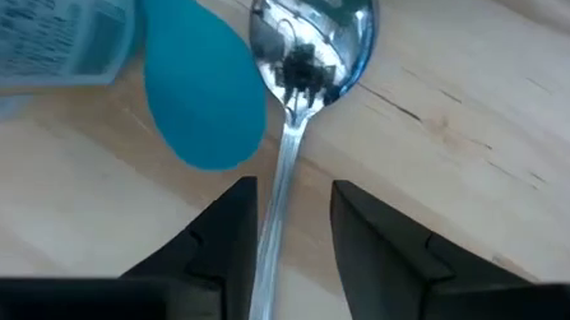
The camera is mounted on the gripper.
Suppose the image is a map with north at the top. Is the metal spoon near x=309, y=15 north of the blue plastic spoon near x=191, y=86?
yes

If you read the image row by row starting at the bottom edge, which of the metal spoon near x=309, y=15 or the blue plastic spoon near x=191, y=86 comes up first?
the blue plastic spoon

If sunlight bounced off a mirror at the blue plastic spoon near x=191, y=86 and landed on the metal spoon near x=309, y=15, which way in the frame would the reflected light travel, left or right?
right

